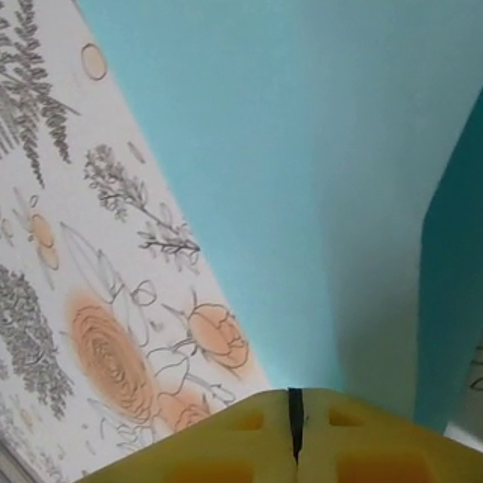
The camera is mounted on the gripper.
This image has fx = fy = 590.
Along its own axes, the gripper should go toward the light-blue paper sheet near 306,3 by 0.1 cm right and 6.1 cm up.
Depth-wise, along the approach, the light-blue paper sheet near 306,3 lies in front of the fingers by 1.8 cm.
